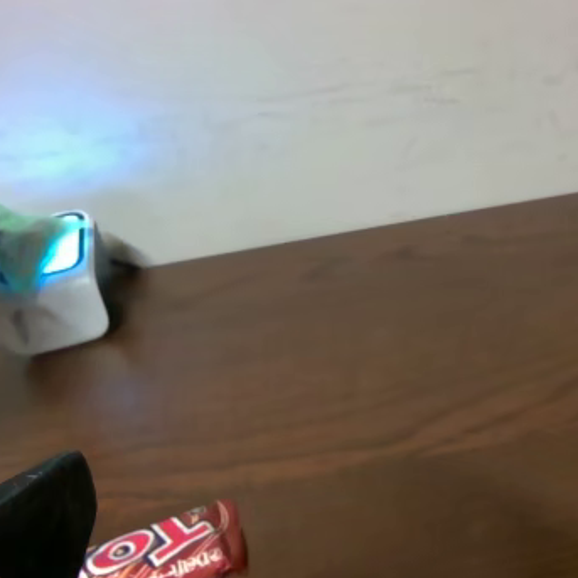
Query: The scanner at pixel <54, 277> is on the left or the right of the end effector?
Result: left
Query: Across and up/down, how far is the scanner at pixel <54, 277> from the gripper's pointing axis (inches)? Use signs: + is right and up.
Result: [-10.3, -4.0]
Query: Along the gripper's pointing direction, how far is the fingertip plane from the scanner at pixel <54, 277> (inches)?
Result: 13.8
